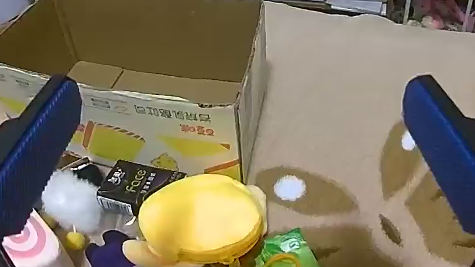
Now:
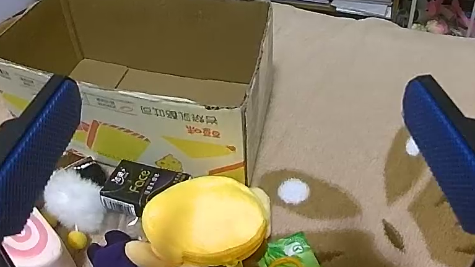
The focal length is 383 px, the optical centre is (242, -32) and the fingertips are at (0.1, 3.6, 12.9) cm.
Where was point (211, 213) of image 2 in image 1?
[208, 211]
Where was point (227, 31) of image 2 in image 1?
[220, 31]
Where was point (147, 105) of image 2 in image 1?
[141, 105]
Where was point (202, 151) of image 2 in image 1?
[196, 149]
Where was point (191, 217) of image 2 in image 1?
[187, 215]
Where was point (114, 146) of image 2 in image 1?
[110, 146]
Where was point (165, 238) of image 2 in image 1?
[162, 236]
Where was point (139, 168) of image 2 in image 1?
[135, 167]
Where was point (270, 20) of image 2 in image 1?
[263, 18]
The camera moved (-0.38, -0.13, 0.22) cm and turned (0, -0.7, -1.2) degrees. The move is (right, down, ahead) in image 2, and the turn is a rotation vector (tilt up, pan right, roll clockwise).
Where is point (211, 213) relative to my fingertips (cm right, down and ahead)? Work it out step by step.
Match in image 1: (208, 211)
Lens distortion: too large to triangulate
Depth by eye ≈ 21.6 cm
Right of the camera ≈ -2.0 cm
Down from the camera ≈ 16.2 cm
From the fingertips = (right, down, depth) − fingertips = (-2.0, 16.2, 21.6) − (0.1, 3.6, 12.9) = (-2.1, 12.6, 8.7) cm
Between the fingers? no
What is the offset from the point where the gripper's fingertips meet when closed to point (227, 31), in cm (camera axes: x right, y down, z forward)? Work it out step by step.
Match in image 1: (220, 31)
Lens distortion: small
Without the rotation = (220, 31) rotated by (0, 0.7, 1.2) degrees = (223, 31)
Disparity in x = 223 − 227 = -4 px, too small to triangulate
Depth by eye ≈ 37.9 cm
Right of the camera = (x − centre x) × depth ÷ focal length = (227 − 242) × 37.9 ÷ 383 = -1.5 cm
Down from the camera = (y − centre y) × depth ÷ focal length = (31 − (-32)) × 37.9 ÷ 383 = 6.2 cm
From the fingertips = (right, down, depth) − fingertips = (-1.5, 6.2, 37.9) − (0.1, 3.6, 12.9) = (-1.6, 2.6, 25.0) cm
Between the fingers? no
